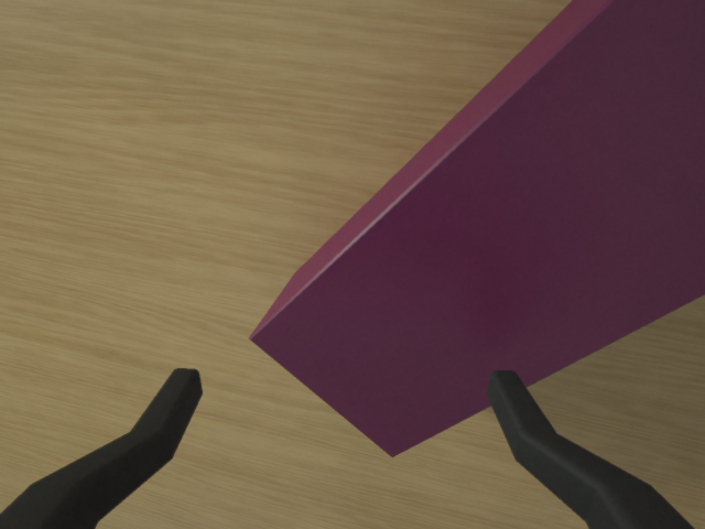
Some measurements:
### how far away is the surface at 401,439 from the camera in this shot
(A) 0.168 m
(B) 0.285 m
(A)

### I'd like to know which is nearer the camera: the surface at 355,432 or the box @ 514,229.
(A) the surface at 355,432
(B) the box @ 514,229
(B)

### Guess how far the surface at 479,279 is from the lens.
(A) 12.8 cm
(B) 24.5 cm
(A)

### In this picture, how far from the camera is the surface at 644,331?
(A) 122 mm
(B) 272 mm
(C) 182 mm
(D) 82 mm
(C)

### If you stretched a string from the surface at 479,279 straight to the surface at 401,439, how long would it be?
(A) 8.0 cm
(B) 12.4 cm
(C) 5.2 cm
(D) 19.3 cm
(A)

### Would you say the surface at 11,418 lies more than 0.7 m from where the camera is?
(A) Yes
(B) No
(B)

